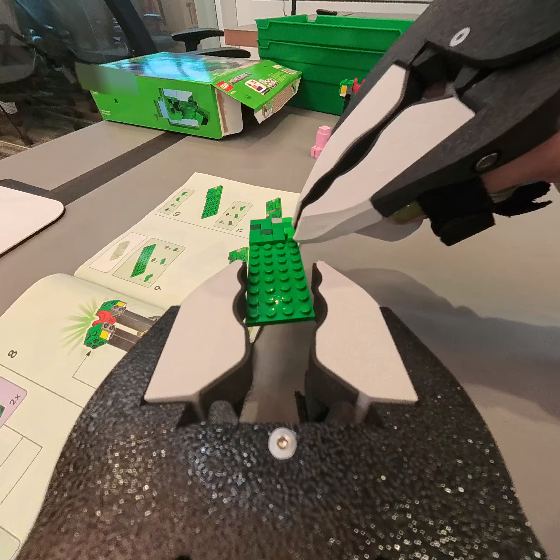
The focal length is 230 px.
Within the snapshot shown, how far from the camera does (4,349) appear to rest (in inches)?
6.26

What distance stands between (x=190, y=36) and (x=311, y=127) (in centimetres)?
113.8

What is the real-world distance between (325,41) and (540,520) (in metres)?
0.626

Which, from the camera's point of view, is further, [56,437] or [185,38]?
[185,38]

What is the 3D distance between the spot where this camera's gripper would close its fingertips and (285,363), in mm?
72

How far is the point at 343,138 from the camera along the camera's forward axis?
0.415 feet

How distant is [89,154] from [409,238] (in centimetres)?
47.6

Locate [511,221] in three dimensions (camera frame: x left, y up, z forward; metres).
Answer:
(-0.269, 0.068, 0.273)

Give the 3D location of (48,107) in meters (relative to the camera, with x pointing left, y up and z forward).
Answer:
(2.192, 1.637, 2.225)

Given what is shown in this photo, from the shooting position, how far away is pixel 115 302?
178mm

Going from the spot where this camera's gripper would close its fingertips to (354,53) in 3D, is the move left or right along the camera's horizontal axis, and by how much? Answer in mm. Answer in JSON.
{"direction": "right", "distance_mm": 129}

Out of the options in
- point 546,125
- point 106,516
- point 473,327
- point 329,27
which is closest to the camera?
point 106,516

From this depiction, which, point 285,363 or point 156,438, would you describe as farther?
point 285,363

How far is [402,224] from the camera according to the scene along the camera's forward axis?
0.405 ft

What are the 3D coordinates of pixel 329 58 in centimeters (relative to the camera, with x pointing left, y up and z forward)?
(-9.1, 40.7, 43.2)

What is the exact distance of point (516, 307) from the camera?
19.8 cm

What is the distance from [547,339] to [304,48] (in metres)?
0.571

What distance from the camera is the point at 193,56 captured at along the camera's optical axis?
0.487m

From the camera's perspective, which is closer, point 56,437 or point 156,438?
point 156,438

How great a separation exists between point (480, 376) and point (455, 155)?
0.159m

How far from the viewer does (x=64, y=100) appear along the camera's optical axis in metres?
2.341

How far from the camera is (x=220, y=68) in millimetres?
407

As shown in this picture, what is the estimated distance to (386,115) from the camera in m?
0.108

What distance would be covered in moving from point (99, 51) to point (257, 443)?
402.4 centimetres

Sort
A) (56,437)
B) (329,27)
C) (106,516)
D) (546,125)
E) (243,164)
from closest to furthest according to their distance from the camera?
(106,516)
(546,125)
(56,437)
(243,164)
(329,27)

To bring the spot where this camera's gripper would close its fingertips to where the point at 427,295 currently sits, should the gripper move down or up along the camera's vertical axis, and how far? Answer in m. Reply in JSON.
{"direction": "down", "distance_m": 0.023}

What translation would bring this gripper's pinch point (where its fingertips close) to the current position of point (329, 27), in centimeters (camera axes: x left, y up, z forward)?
(-8.5, 42.5, 25.9)
